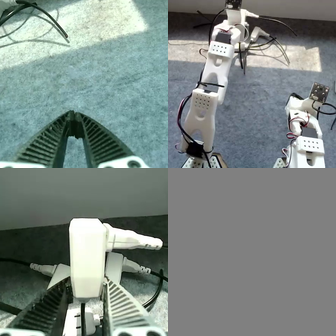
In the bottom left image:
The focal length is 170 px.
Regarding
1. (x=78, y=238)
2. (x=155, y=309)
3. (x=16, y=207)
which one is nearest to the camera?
(x=78, y=238)

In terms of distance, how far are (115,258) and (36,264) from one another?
0.124 meters

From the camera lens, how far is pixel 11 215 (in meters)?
0.293

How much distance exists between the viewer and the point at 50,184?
0.255 meters

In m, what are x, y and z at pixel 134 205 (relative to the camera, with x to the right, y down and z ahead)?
(0.090, -0.082, 0.310)

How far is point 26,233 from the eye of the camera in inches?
12.01

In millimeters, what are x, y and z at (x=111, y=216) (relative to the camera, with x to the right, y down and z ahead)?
(53, -67, 326)

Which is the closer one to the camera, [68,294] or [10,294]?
[68,294]

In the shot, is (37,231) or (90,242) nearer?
(90,242)

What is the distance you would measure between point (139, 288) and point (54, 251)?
0.143m

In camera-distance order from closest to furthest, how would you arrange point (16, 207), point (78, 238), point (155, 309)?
point (78, 238), point (155, 309), point (16, 207)

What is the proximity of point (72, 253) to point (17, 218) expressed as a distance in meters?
0.220

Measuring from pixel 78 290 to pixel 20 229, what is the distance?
23.1 centimetres

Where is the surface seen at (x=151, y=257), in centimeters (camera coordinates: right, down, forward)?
(11.0, 0.8, 27.9)

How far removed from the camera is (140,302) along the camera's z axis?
239 millimetres

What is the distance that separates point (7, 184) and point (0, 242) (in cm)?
9.8

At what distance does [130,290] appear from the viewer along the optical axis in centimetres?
24.8

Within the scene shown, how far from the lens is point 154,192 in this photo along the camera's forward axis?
0.291 m

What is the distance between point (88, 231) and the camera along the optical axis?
0.114 m

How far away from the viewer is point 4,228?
0.313m

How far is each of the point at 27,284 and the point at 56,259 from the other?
5.8 centimetres

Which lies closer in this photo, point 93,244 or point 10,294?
point 93,244

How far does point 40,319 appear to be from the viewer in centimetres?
8.7
